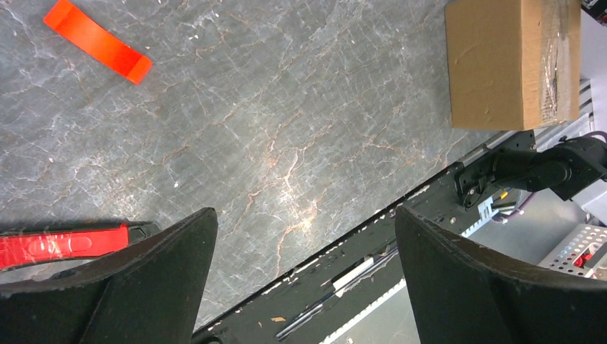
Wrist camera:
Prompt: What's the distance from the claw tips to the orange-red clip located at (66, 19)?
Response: The gap is 262 mm.

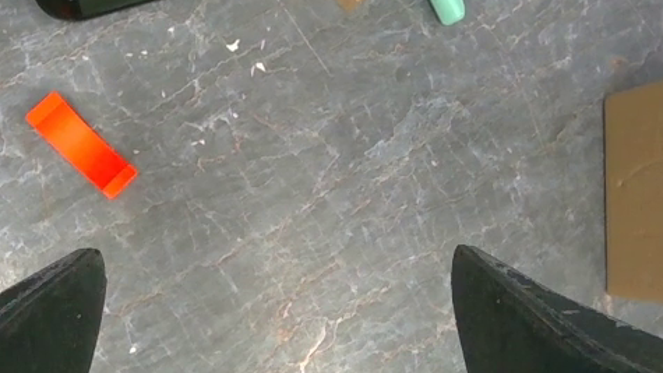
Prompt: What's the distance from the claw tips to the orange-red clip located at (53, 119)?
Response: The gap is 289 mm.

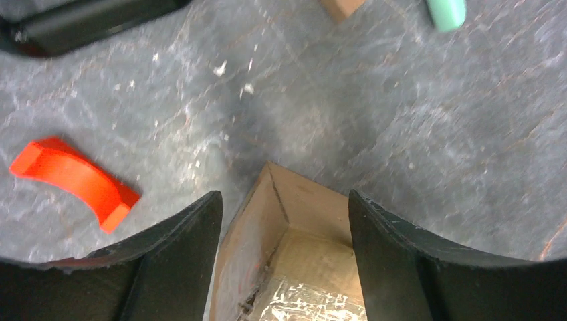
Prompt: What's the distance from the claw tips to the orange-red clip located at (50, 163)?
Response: The gap is 170 mm.

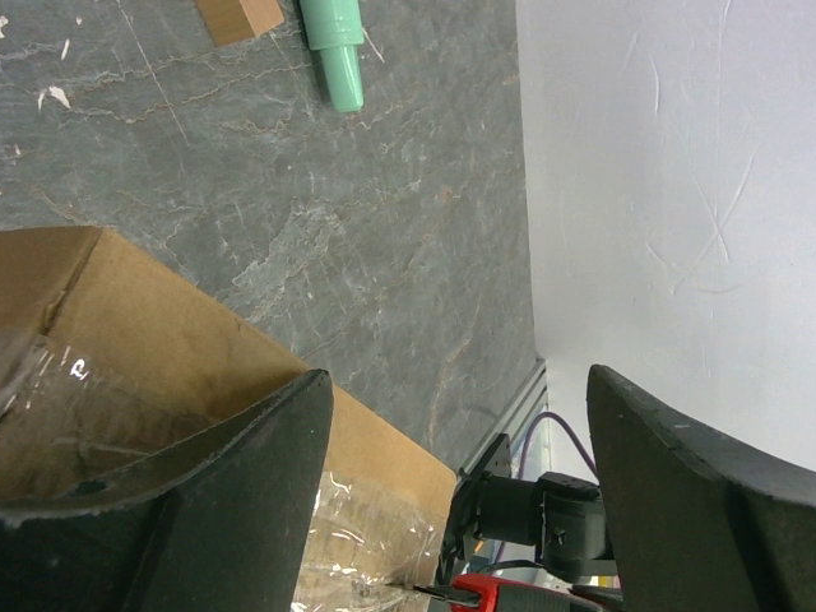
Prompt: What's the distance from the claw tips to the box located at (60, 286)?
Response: The gap is 90 mm.

